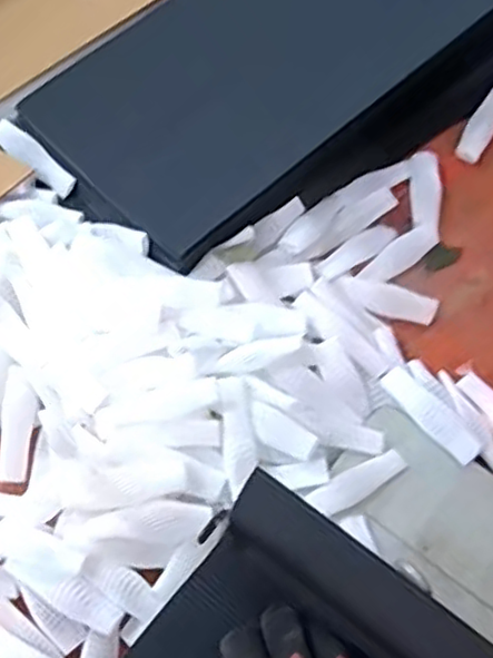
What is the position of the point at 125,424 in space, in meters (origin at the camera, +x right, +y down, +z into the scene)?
(-0.087, 0.069, 0.515)

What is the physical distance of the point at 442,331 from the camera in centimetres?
62.6

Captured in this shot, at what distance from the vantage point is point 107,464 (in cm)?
49.7

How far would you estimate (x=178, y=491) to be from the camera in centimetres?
49.5

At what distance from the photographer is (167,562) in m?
0.486

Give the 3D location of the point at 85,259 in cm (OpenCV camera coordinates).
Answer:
(-12.5, -5.3, 56.5)

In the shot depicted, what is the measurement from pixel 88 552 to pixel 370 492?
207 mm

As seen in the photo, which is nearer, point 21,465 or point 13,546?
point 13,546

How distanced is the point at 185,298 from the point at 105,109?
205 mm

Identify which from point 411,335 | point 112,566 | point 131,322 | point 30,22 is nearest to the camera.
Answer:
point 112,566

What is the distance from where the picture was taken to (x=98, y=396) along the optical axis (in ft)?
1.725

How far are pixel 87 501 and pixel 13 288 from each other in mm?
177

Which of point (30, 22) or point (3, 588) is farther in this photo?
point (30, 22)

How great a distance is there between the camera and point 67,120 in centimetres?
63.9

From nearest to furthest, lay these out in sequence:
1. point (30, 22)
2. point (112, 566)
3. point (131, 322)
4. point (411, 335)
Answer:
point (112, 566) < point (131, 322) < point (411, 335) < point (30, 22)

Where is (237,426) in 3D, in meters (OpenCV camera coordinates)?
(-0.007, 0.071, 0.522)

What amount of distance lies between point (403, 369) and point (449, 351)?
5.8 cm

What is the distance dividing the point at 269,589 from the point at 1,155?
0.442 metres

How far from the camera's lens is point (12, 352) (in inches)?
21.78

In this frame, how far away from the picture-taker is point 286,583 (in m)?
0.404

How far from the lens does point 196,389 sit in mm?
510

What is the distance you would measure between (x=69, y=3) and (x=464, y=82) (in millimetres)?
389

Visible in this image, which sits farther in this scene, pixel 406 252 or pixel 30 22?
pixel 30 22
